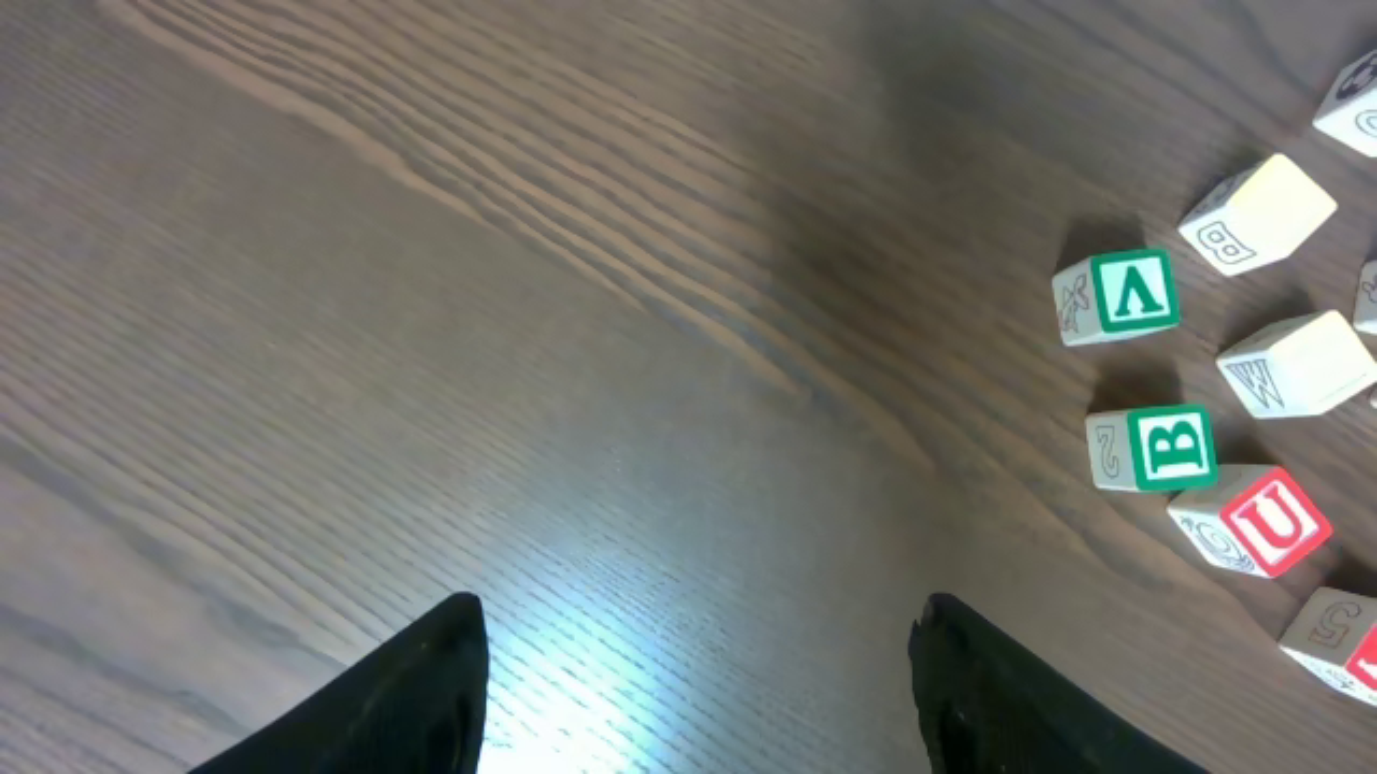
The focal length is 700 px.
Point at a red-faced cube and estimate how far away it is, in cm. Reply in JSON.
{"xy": [1251, 519], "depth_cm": 25.0}
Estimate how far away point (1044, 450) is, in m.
0.285
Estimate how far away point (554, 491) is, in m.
0.291
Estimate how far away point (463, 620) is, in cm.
8.7
